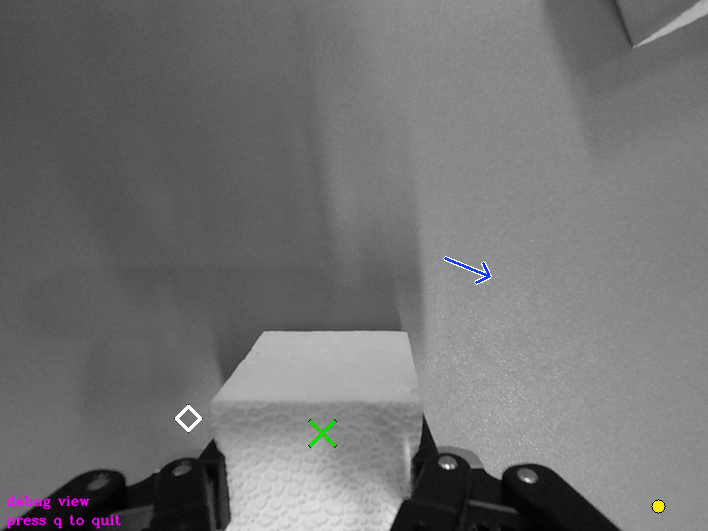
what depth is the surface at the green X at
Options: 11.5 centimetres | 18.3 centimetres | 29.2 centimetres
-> 11.5 centimetres
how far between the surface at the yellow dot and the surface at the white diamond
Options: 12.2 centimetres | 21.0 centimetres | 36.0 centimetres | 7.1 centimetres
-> 21.0 centimetres
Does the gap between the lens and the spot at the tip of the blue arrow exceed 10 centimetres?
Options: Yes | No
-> Yes
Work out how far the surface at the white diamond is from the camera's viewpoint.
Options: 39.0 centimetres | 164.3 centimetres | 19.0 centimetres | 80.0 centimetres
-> 19.0 centimetres
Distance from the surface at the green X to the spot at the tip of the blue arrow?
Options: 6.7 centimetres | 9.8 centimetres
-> 9.8 centimetres
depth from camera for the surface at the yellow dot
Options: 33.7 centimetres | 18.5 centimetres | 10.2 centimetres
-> 18.5 centimetres
